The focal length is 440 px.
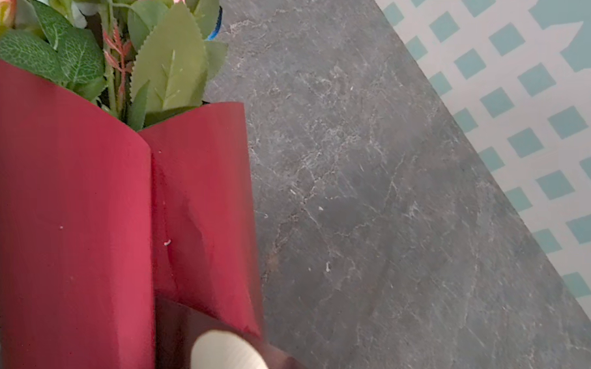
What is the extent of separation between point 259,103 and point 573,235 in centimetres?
48.9

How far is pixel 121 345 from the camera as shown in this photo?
16.3cm

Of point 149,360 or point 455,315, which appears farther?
point 455,315

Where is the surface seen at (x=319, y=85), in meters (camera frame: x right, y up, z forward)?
(0.020, 0.097, 0.463)

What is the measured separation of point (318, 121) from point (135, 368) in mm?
310

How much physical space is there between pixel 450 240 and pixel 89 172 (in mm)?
409

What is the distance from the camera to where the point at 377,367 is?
0.350 meters

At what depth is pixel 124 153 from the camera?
18.3 centimetres

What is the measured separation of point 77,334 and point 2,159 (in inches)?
3.36

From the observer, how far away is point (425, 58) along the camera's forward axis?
70.1 centimetres

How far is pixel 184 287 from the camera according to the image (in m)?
0.191

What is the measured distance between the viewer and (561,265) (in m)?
0.691

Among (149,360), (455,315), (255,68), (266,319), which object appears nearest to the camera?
(149,360)

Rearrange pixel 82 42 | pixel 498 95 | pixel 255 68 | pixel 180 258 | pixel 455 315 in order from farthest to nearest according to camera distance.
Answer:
1. pixel 498 95
2. pixel 455 315
3. pixel 255 68
4. pixel 82 42
5. pixel 180 258

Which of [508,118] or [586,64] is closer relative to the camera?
[586,64]

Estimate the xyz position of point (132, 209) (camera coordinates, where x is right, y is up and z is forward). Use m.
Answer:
(-0.071, -0.010, 0.181)

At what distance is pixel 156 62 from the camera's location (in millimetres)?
235

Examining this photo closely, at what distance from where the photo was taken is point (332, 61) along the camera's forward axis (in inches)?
19.79

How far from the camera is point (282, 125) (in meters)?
0.394

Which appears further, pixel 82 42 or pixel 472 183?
pixel 472 183

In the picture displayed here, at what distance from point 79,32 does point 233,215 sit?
0.135m

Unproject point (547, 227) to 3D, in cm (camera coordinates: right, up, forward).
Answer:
(32.0, -4.9, 68.6)

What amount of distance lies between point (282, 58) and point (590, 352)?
47.4 cm
